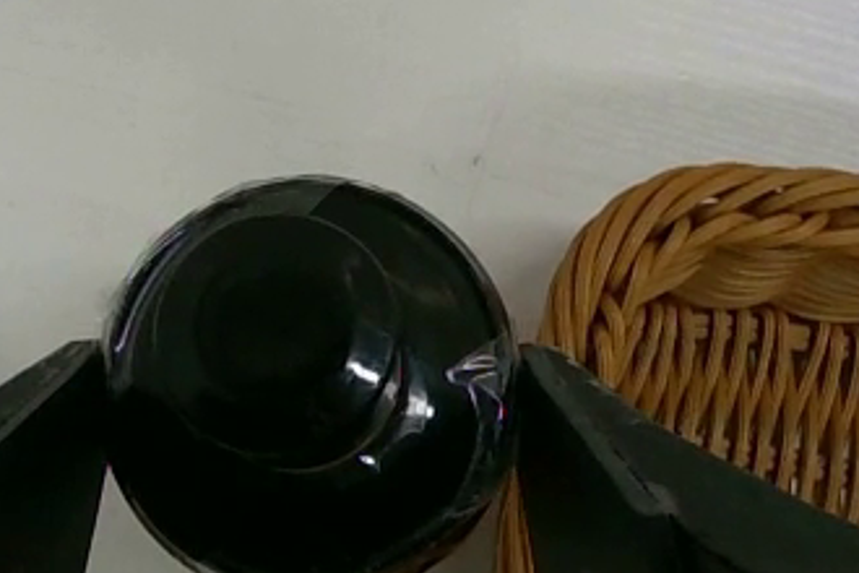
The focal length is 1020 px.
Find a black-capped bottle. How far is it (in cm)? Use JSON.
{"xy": [305, 480], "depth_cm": 12.3}
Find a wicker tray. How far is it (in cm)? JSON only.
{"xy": [831, 373], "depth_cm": 23.0}
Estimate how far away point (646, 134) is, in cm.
25.4
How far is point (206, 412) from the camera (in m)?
0.122
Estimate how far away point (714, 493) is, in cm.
8.7
